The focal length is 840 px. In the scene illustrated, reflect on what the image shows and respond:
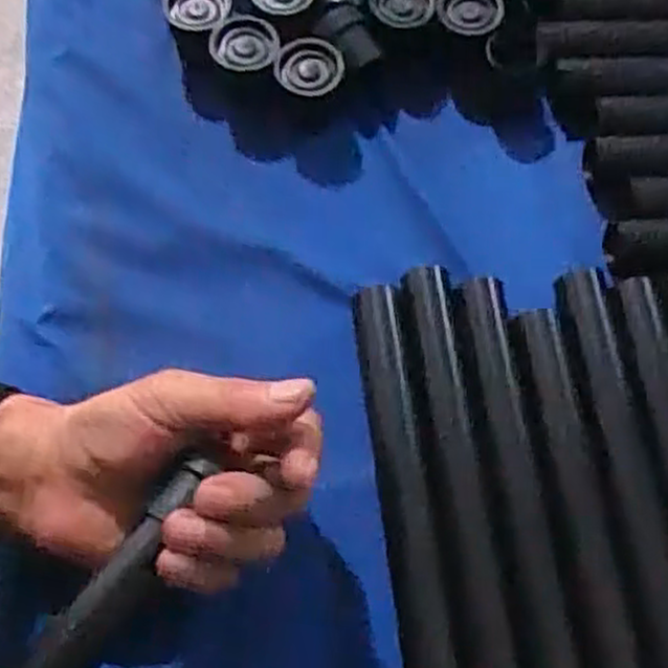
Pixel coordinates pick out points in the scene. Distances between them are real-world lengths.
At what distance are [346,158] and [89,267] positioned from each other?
5.76 inches

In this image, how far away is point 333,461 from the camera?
398 millimetres

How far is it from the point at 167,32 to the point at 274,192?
4.22 inches

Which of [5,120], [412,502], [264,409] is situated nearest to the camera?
[264,409]

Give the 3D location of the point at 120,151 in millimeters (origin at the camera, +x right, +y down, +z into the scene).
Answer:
(-113, -96, 457)

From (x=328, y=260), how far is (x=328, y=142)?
0.230 feet

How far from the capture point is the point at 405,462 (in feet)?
1.31

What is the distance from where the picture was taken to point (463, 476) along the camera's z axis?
0.40 meters

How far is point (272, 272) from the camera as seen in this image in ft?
1.42

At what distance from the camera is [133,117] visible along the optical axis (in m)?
0.47

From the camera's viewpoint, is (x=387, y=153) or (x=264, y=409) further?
(x=387, y=153)

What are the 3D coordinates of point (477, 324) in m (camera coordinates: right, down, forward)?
(0.071, -0.005, 0.415)

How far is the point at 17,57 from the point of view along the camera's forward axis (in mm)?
1323

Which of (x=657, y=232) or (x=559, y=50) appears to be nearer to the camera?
(x=657, y=232)

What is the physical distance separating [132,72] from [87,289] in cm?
13.0

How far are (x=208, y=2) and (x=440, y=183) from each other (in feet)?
0.51

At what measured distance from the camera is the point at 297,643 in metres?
0.34

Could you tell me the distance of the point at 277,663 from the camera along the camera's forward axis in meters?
0.34

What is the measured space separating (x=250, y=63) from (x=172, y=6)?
0.05 m

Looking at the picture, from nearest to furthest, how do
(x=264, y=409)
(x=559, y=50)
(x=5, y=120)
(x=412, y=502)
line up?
(x=264, y=409) < (x=412, y=502) < (x=559, y=50) < (x=5, y=120)

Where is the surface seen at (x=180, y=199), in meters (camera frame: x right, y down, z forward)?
(-0.080, -0.070, 0.446)

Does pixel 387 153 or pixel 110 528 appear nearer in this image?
pixel 110 528

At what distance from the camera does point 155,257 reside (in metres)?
0.43
